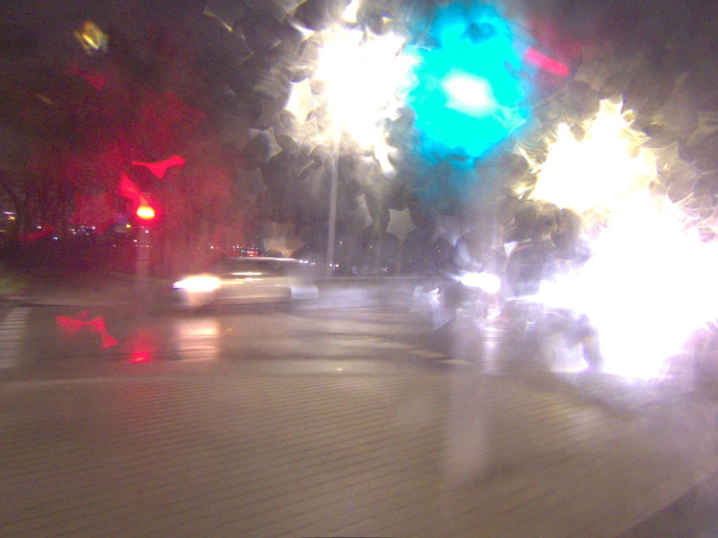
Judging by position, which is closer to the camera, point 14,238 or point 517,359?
point 517,359

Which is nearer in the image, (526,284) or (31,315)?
(31,315)

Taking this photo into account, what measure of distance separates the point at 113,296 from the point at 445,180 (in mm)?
19075

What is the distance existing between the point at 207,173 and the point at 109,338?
13882 mm

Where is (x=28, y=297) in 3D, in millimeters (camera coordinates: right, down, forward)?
(-9335, 777, 12301)

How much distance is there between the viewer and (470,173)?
3.02 metres

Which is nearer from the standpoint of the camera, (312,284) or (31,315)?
(31,315)

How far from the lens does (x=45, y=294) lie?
1311cm

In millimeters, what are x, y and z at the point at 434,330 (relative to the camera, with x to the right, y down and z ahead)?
(1536, 1197, 8986)

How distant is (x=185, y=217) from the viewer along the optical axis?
2079 centimetres

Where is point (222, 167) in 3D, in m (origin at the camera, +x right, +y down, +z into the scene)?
(-5.72, -4.09, 18.42)

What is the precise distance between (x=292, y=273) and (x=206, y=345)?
20.1 ft

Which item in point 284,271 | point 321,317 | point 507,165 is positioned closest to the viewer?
point 507,165

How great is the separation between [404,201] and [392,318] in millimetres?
14752

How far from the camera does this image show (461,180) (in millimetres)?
2972

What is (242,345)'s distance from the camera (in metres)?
6.66

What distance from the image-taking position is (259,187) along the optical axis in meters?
39.4

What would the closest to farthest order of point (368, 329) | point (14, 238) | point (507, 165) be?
point (507, 165) < point (368, 329) < point (14, 238)

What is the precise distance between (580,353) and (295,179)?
3213 centimetres

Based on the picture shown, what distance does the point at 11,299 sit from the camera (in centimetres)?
1193

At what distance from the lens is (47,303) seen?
11.5 meters

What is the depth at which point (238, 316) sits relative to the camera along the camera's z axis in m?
9.94

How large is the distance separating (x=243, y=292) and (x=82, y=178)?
21.9 m
